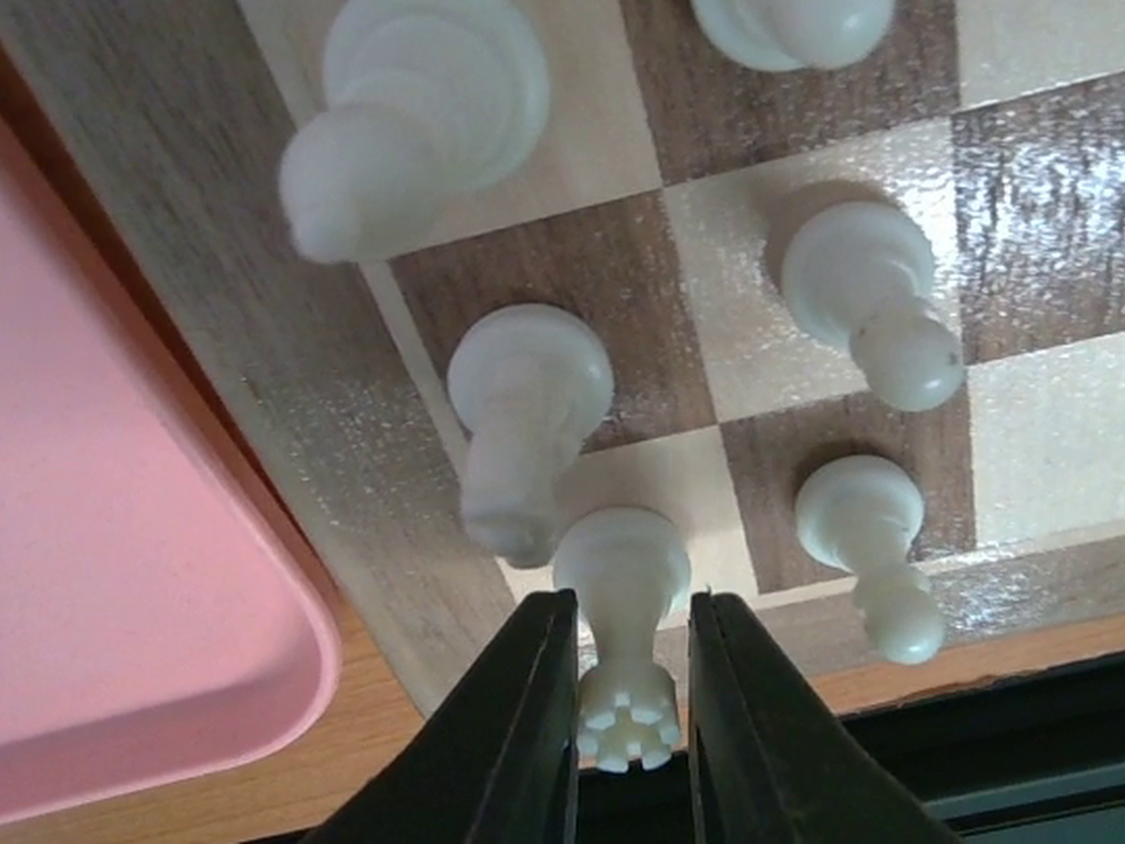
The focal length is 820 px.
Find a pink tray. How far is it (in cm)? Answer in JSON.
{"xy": [154, 637], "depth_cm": 14.3}
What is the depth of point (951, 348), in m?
0.07
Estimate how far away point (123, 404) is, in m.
0.12
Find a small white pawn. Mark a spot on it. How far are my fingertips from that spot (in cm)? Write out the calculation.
Where the fingertips would meet: pixel (636, 642), depth ≈ 9.5 cm
Small white pawn: pixel (857, 506), depth ≈ 9.7 cm
Forward = object depth - fingertip depth = 9.7 - 9.5 = 0.2 cm
Right of the fingertips ≈ 2.6 cm
Down from the fingertips ≈ -1.6 cm
Straight-line distance = √(forward² + right² + down²) = √(0.2² + 2.6² + (-1.6)²) = 3.1 cm
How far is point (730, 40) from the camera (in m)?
0.07
